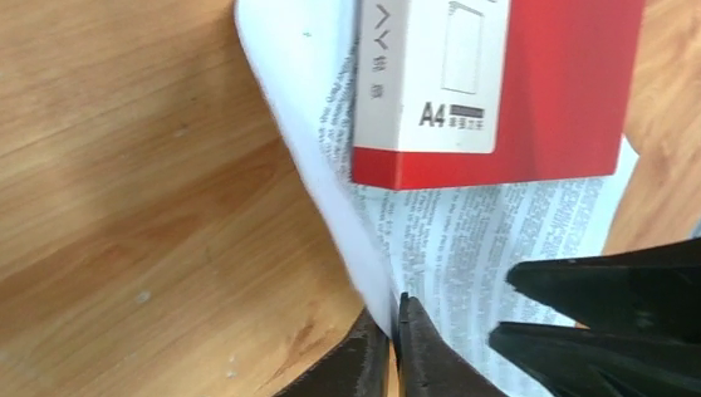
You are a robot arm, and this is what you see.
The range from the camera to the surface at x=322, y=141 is 178 mm.
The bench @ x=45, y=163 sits 127 mm from the camera.
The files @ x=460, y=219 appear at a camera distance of 237 mm.
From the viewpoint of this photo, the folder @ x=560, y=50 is 235 mm away.
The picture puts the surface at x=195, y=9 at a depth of 144 mm.
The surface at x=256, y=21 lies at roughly 154 mm from the camera.
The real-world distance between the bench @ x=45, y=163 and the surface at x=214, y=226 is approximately 45 mm.
